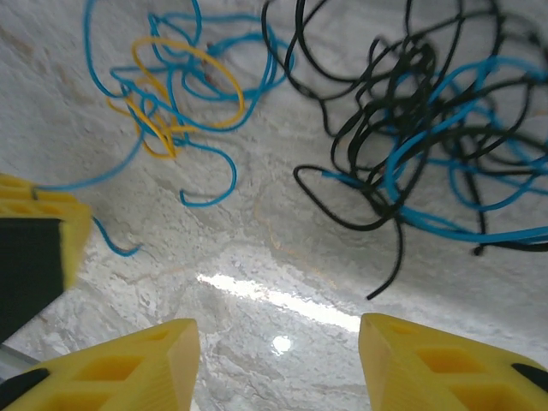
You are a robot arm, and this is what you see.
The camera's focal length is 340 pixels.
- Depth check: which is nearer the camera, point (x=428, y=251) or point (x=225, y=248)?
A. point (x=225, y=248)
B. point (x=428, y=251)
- B
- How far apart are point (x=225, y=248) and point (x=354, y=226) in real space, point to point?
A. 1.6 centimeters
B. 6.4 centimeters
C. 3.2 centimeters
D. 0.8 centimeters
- B
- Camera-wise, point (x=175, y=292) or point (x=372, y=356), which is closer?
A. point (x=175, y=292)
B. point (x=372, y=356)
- B
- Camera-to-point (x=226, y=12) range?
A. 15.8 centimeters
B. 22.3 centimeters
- A
